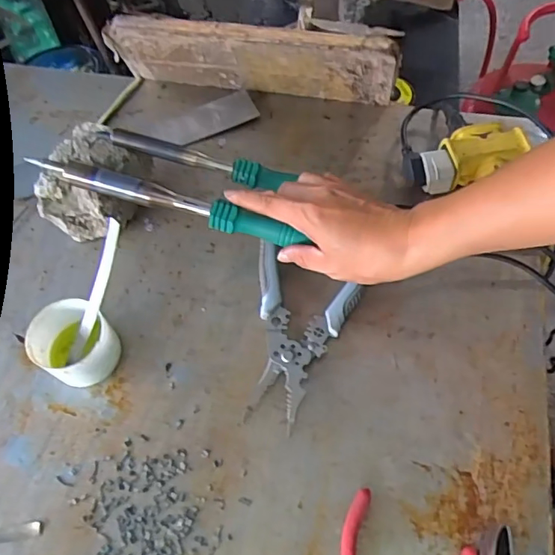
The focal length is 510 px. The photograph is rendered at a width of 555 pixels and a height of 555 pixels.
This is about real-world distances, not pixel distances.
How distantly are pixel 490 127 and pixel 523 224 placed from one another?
8.38 inches

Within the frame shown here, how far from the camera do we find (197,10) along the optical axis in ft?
5.770

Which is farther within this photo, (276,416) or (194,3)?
(194,3)

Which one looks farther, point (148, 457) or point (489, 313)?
point (489, 313)

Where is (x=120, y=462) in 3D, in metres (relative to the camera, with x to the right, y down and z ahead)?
(-0.132, 0.156, 0.428)

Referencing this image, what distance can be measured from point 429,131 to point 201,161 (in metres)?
0.271

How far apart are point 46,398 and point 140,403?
0.286 ft

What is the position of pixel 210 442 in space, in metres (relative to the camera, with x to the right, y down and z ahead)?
(-0.057, 0.141, 0.433)

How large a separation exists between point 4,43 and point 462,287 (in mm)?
1364

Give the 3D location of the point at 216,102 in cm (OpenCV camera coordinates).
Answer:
(-7.9, -22.6, 65.4)

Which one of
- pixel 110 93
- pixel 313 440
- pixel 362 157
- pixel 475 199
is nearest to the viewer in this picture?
pixel 475 199

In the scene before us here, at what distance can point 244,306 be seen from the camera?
19.26 inches

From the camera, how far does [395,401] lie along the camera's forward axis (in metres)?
0.438

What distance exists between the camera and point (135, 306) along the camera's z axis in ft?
1.635

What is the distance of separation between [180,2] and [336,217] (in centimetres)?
166.7

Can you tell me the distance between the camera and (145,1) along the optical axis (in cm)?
174.6

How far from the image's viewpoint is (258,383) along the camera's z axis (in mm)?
446

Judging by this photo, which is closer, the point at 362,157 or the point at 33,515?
the point at 33,515

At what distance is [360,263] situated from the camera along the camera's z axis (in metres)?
0.411

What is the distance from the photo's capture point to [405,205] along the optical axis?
1.760 ft

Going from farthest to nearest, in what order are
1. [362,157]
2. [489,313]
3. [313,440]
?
[362,157] → [489,313] → [313,440]

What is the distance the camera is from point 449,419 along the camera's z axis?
43.0 cm

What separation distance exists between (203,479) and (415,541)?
0.569ft
